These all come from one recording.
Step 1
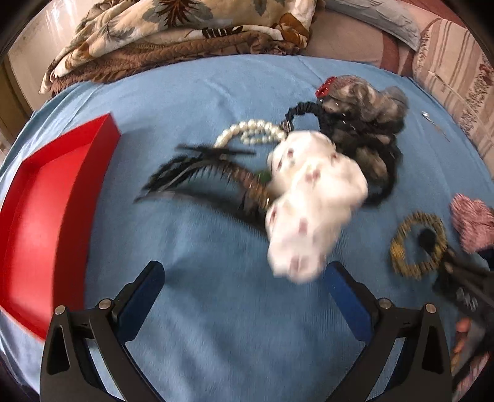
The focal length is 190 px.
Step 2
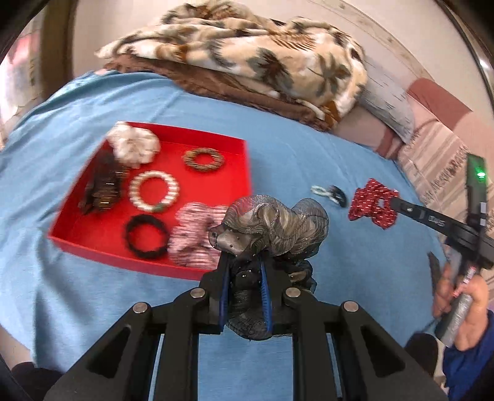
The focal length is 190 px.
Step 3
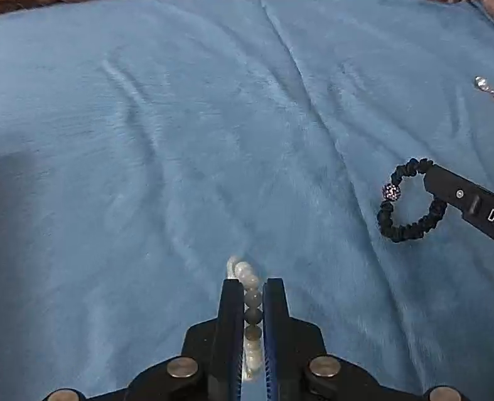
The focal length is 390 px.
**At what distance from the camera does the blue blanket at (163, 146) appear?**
278 millimeters.

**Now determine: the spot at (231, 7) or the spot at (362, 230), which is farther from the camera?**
The spot at (231, 7).

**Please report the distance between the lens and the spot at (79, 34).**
356 millimeters.

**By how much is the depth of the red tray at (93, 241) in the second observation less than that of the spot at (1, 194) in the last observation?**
69 millimeters.

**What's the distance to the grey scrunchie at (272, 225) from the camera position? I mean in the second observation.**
110 millimeters.

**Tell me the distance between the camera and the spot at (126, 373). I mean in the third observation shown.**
182 millimeters.

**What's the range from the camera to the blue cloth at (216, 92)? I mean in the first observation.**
261 millimeters.

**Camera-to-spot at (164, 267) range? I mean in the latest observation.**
224 millimeters.

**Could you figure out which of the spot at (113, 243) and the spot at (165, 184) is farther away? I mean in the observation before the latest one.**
The spot at (165, 184).

